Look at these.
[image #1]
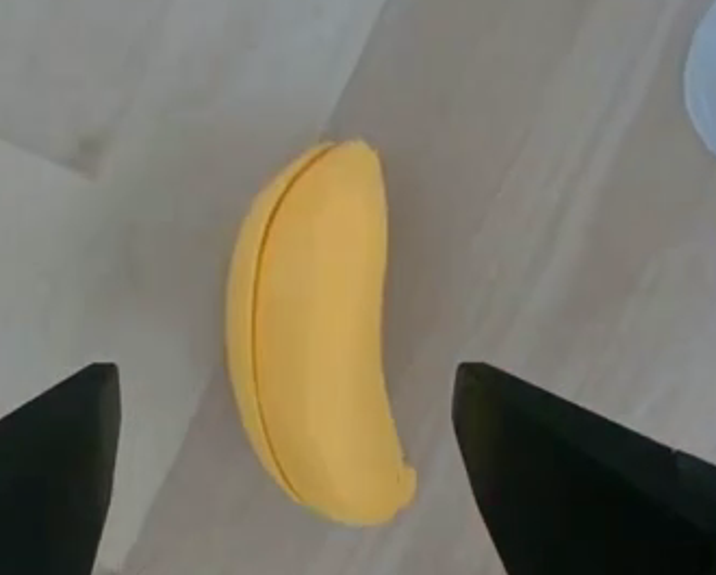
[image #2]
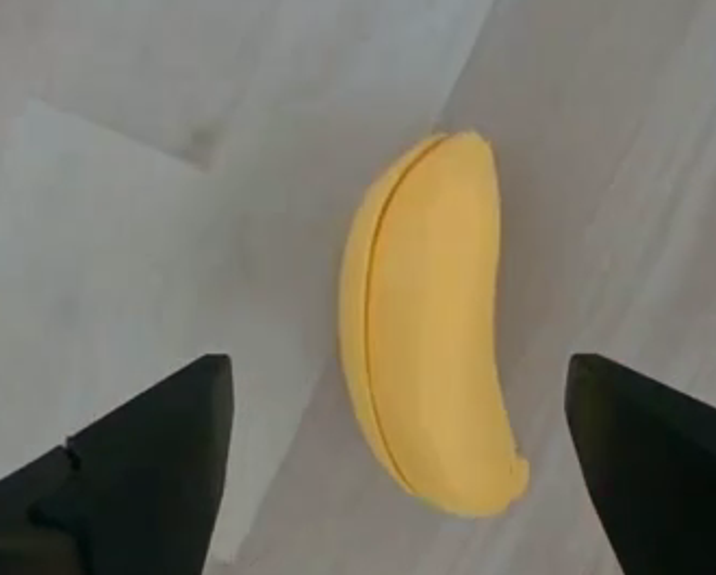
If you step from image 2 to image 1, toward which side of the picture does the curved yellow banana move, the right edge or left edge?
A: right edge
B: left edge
B
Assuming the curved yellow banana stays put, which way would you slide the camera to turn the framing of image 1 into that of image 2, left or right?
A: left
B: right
A
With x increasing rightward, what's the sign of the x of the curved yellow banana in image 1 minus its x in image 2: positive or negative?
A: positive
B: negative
B
